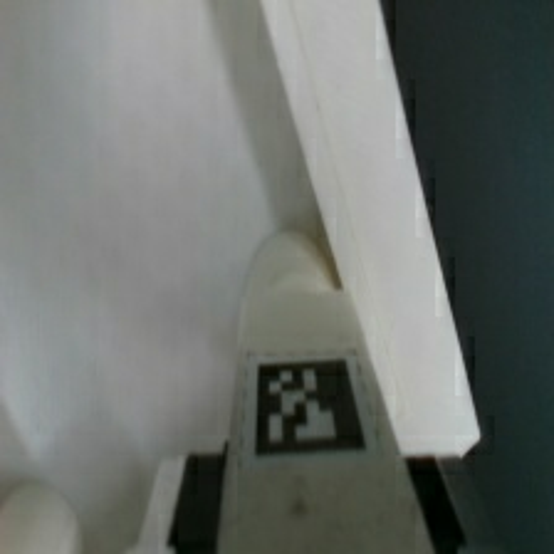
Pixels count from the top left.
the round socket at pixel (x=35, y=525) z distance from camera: 14.3 centimeters
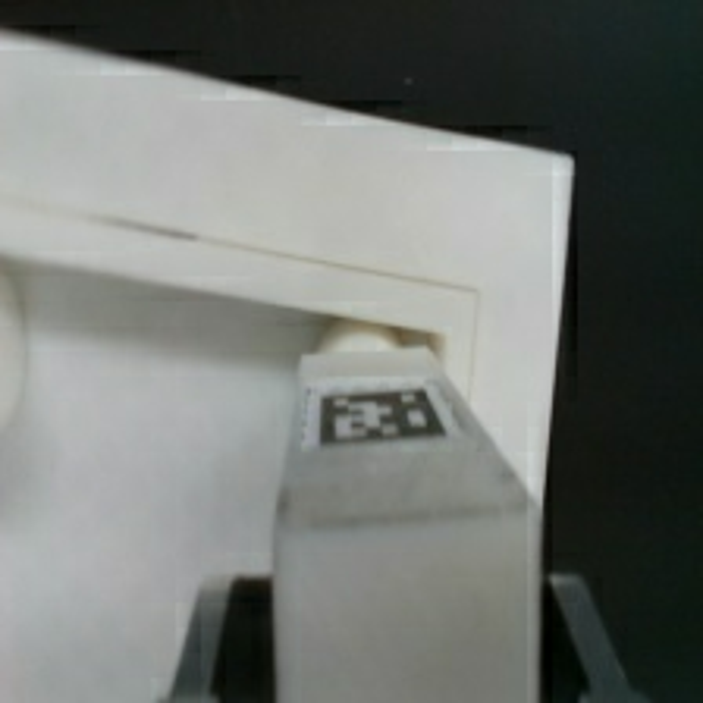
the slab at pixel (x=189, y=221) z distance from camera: 11.9 centimeters
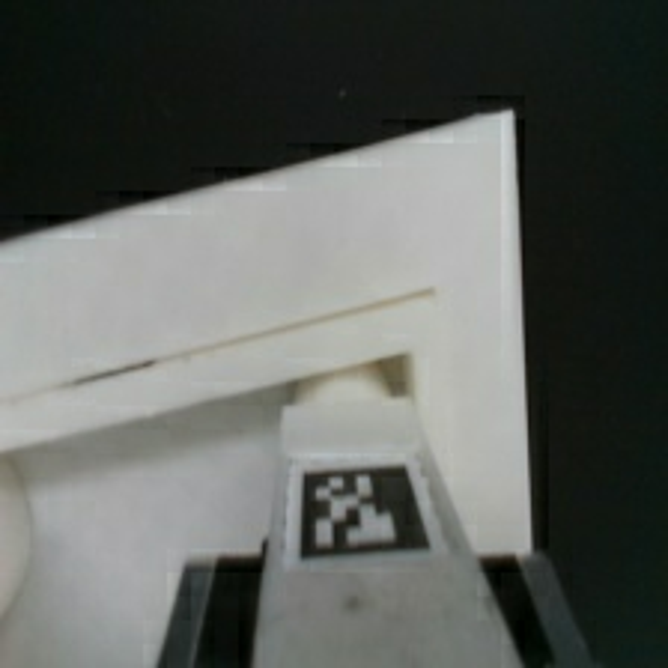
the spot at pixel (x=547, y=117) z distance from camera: 13.6 centimeters
